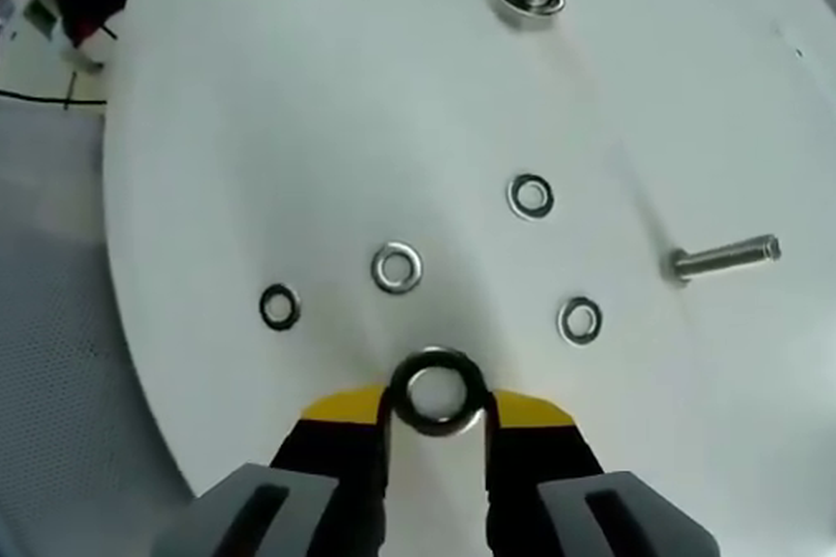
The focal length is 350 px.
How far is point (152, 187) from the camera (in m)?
0.15
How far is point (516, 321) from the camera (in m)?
0.13
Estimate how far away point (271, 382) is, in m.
0.13
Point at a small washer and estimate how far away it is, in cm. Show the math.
Location: (400, 250)
Opposite edges: (397, 242), (397, 293)
Span in pixels = 293 - 242 = 51 px
True span: about 2.0 cm
Depth = focal length * true span / span in pixels = 350 * 2.0 / 51 = 13.7 cm
